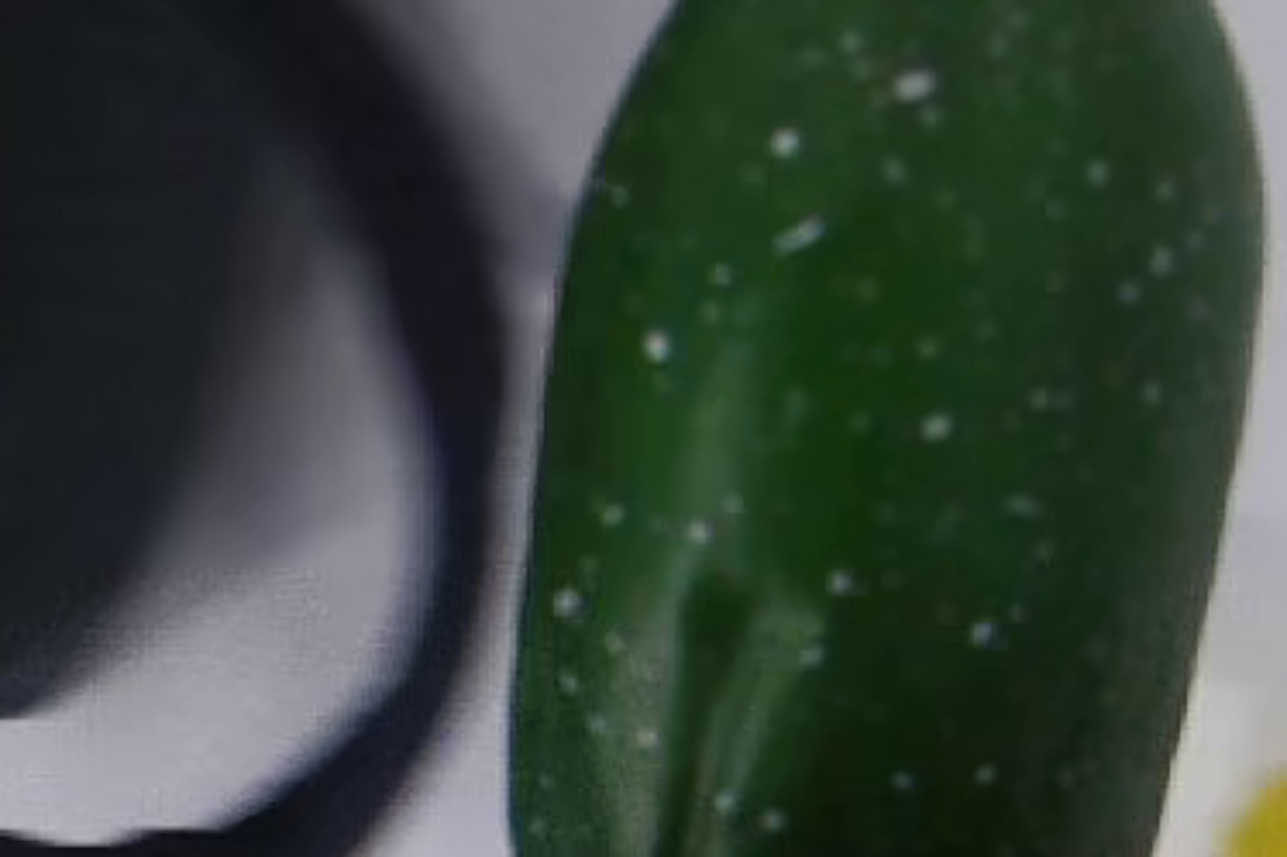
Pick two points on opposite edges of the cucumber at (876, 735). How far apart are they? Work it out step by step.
True size ≈ 4.1 cm
Opposite edges: (514, 687), (1169, 774)
Size in the image = √((1169 - 514)² + (774 - 687)²) = 661 px
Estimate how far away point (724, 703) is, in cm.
9.2
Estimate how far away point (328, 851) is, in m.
0.323
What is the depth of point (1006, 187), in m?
0.087
